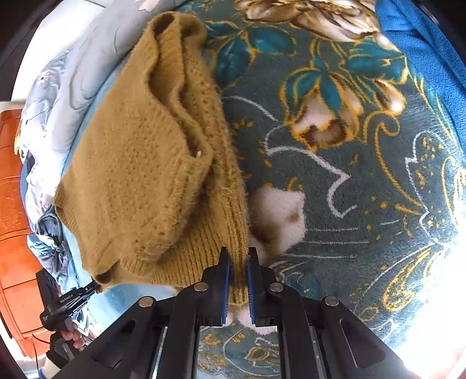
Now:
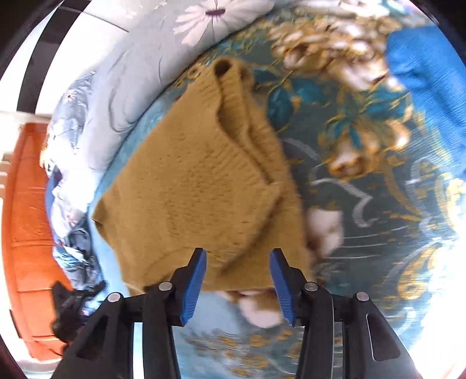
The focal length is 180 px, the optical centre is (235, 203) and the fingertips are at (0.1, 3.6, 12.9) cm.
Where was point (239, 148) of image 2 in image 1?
[166, 111]
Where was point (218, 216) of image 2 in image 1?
[147, 197]
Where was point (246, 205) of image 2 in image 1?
[169, 184]
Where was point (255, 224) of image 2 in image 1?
[175, 209]
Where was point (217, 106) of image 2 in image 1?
[151, 65]
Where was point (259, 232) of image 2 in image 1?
[183, 221]
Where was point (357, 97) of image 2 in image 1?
[336, 48]
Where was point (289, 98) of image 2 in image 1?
[244, 50]
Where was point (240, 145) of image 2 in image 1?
[167, 107]
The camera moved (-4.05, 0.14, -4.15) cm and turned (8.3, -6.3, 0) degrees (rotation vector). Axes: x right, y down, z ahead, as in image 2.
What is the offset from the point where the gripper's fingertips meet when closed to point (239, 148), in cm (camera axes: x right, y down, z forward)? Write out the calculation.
In image 1: (166, 111)
Lens distortion: too large to triangulate
Depth ~ 16.8 cm
Right of the camera ~ 0.4 cm
Down from the camera ~ -5.3 cm
From the fingertips = (right, down, depth) - fingertips = (0.4, -5.3, 16.8) - (0.1, 3.6, 12.9) = (0.3, -8.9, 3.9) cm
Would the fingertips close on that exact spot? no
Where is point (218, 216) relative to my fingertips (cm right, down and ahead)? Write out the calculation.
In image 1: (147, 197)
Lens distortion: too large to triangulate
Depth ~ 18.6 cm
Right of the camera = (x - centre x) * depth / focal length = (218 - 235) * 18.6 / 180 = -1.8 cm
Down from the camera = (y - centre y) * depth / focal length = (216 - 203) * 18.6 / 180 = 1.3 cm
From the fingertips = (right, down, depth) - fingertips = (-1.8, 1.3, 18.6) - (0.1, 3.6, 12.9) = (-1.9, -2.3, 5.7) cm
Would the fingertips close on that exact spot? no
